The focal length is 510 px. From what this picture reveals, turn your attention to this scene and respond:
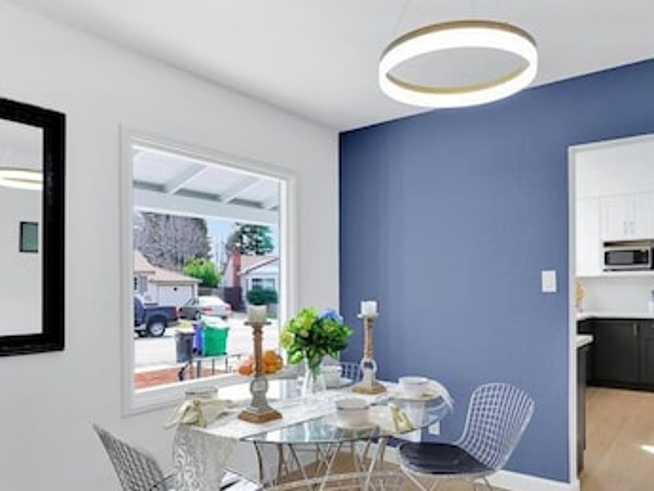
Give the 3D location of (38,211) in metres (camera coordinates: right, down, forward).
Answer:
(-1.36, -0.15, 2.51)

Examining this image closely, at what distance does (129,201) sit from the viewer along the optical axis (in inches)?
113

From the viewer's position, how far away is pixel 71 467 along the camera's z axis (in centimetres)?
248

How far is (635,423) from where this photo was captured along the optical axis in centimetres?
458

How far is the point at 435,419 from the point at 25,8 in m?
2.61

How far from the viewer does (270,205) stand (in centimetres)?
396

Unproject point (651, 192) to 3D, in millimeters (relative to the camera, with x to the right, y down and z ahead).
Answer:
(3999, -629, 6298)

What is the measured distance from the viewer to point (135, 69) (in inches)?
117

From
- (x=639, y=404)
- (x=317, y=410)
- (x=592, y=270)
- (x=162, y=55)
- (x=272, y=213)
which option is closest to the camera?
(x=317, y=410)

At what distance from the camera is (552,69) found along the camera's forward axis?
3.16m

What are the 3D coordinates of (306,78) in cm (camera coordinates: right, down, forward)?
(-12, -102, 333)

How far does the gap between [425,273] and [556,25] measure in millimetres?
1823

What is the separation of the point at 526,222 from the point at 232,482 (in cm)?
242

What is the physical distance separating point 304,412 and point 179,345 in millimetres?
1331

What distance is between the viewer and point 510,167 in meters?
3.49

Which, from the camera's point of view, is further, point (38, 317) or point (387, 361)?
point (387, 361)

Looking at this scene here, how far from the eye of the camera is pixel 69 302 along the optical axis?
257 cm

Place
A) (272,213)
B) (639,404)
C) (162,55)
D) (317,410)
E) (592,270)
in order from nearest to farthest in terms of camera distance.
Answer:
(317,410) → (162,55) → (272,213) → (639,404) → (592,270)

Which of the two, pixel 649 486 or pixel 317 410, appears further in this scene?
pixel 649 486

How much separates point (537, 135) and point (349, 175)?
60.5 inches

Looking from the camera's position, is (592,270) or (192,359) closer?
(192,359)

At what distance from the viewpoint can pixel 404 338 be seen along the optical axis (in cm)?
393

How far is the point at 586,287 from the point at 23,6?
6.70 metres
